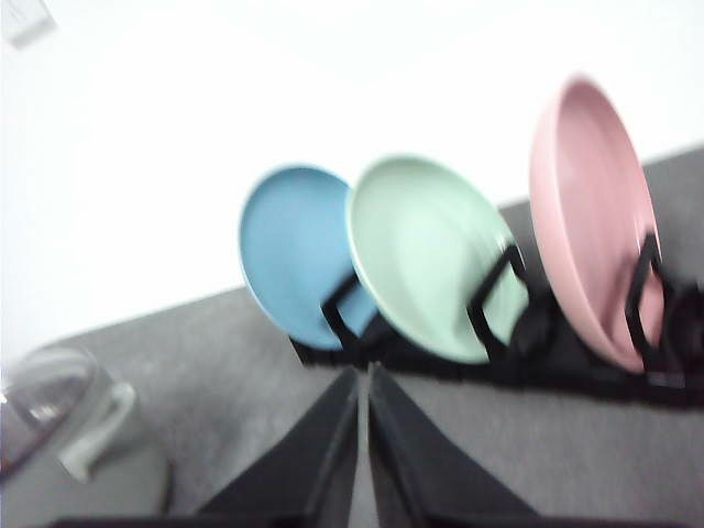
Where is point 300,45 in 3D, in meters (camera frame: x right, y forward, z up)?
(-0.082, 0.675, 0.293)

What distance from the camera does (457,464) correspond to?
0.262ft

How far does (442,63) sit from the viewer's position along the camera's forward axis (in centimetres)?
65.6

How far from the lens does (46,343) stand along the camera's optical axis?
40.30 inches

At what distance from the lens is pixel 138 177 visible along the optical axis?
81.3cm

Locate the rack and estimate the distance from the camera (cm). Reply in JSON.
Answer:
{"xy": [572, 369], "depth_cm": 36.5}

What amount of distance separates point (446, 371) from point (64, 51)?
713 mm

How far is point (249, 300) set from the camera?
797mm

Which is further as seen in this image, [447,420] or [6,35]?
[6,35]

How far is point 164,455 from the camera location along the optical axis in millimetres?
449

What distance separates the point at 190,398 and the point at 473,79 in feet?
1.763

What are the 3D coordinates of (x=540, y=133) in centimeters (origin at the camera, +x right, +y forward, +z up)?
(10.9, 30.3, 7.8)

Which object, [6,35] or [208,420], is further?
[6,35]

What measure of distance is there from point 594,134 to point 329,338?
0.996 feet

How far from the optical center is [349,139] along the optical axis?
0.728 meters

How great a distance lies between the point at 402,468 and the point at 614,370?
31.8 centimetres

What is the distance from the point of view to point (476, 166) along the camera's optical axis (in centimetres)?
72.0

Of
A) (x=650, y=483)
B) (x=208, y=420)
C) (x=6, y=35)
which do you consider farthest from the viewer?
(x=6, y=35)
